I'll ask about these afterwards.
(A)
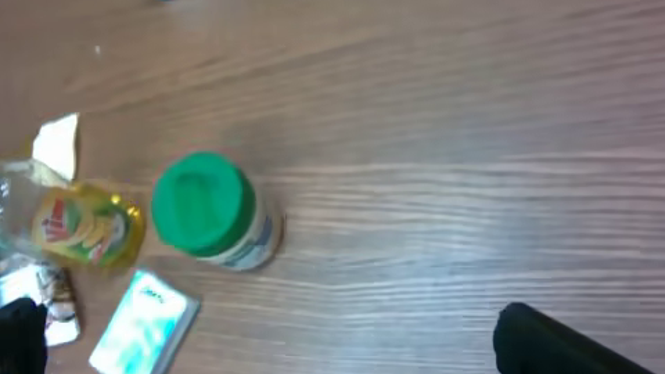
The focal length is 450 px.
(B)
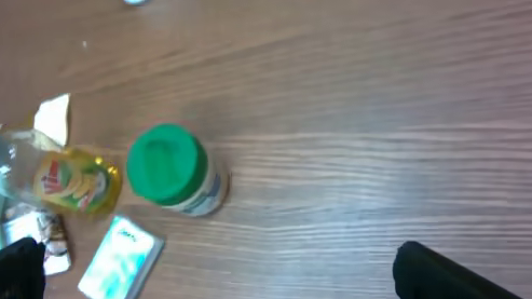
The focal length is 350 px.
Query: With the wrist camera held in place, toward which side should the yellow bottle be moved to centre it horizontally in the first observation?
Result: Right.
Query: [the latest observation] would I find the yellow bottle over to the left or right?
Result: Left.
